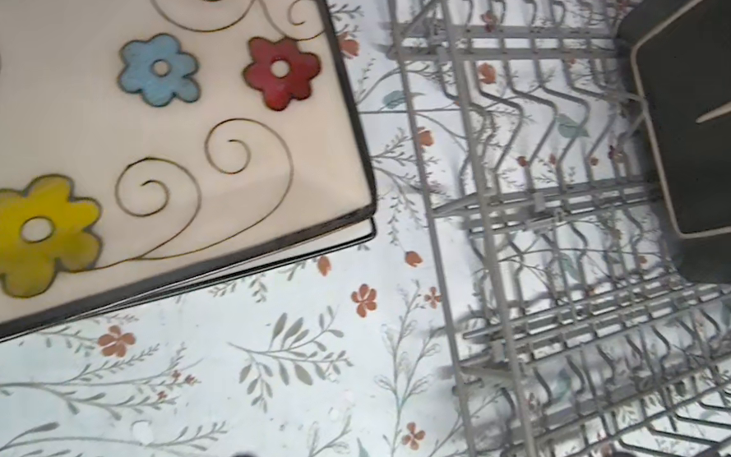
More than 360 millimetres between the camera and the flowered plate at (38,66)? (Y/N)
N

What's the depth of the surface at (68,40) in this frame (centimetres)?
~26.8 centimetres

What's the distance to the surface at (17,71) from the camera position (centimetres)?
~25.9 centimetres

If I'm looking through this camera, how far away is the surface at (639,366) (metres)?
~0.390 metres

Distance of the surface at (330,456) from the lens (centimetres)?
~32.0 centimetres

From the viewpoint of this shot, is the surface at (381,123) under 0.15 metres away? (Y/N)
N

